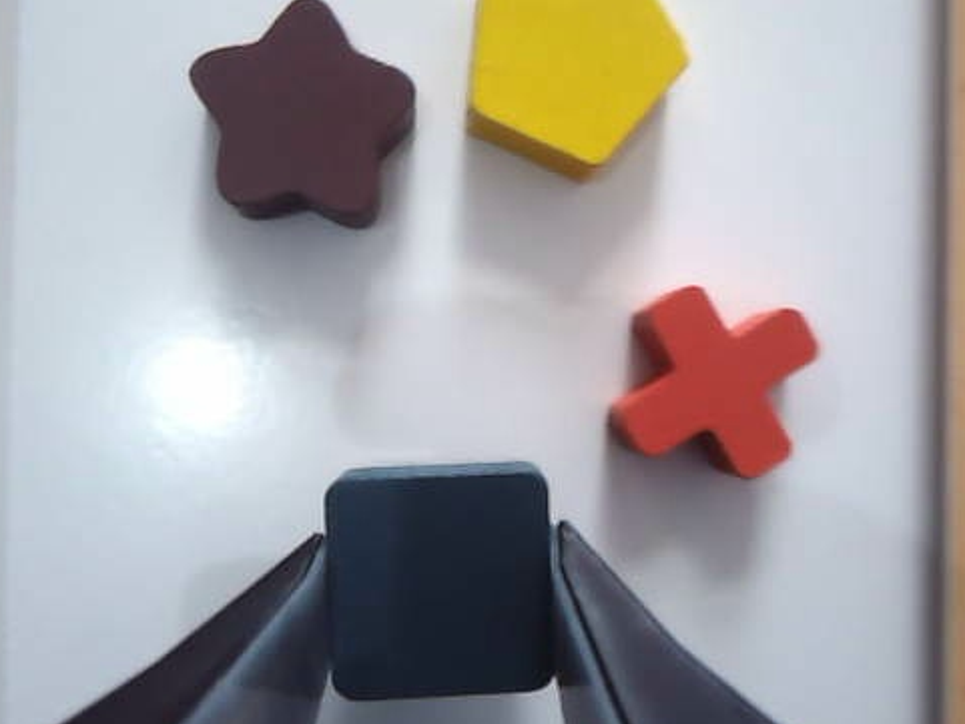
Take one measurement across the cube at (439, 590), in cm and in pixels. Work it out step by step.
Physical size ≈ 2.8 cm
Edges: (437, 466), (442, 697)
Size in pixels = √((442 - 437)² + (697 - 466)²) = 231 px
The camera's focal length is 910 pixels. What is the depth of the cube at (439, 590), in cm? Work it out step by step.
Distance = focal length · physical size / size in pixels = 910 · 2.8 / 231 = 11.0 cm
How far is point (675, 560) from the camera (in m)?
0.166
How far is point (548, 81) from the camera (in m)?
0.149
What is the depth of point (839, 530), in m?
0.169
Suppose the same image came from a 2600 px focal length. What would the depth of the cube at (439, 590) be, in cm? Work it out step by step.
Distance = focal length · physical size / size in pixels = 2600 · 2.8 / 231 = 31.5 cm
